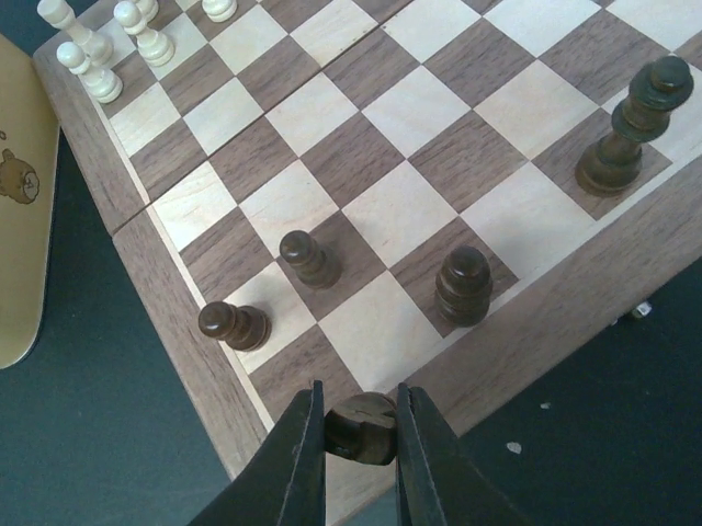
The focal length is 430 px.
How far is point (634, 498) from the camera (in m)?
0.131
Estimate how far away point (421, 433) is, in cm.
6.9
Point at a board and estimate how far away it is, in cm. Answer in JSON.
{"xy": [406, 132], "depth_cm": 16.2}
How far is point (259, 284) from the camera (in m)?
0.158
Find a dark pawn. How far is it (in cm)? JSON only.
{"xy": [464, 282], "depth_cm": 10.1}
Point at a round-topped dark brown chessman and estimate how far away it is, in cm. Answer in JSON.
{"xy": [242, 328], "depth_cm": 13.7}
